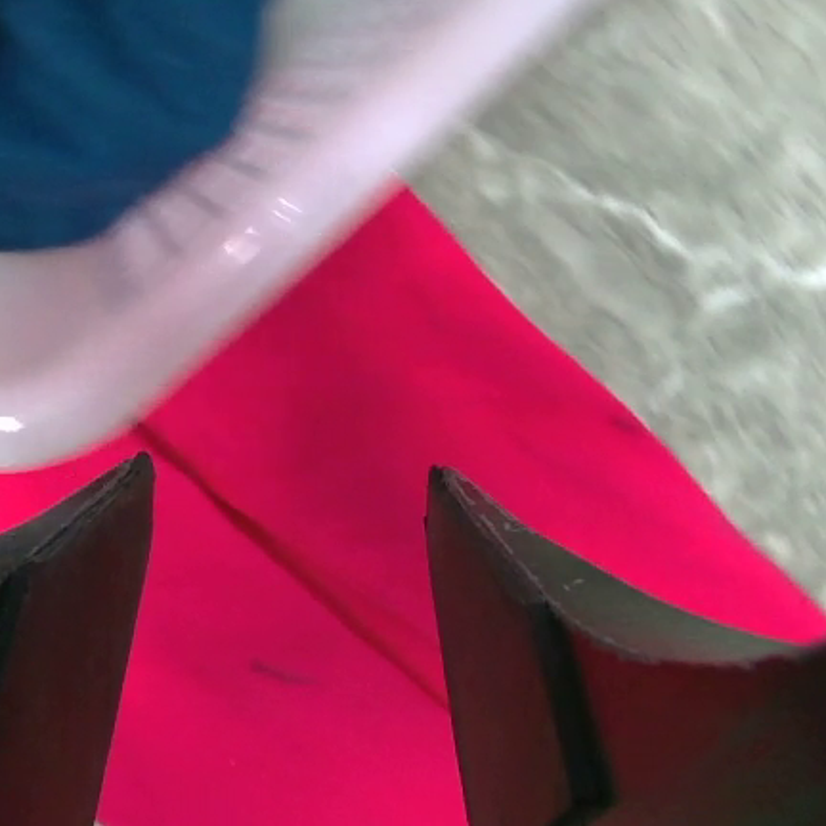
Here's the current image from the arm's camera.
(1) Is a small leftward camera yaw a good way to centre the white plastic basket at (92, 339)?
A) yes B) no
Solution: A) yes
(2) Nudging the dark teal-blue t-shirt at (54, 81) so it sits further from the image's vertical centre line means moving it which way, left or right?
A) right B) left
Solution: B) left
